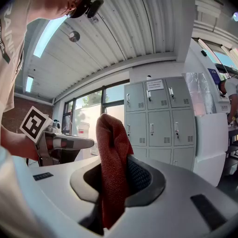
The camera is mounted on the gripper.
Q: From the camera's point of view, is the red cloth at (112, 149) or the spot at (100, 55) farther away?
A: spot at (100, 55)
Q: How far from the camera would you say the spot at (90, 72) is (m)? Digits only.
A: 1.926
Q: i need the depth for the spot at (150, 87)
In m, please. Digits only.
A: 0.866
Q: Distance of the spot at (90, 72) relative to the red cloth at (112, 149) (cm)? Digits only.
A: 255.7
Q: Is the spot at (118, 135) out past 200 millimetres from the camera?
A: no
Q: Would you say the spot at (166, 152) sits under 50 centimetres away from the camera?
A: no
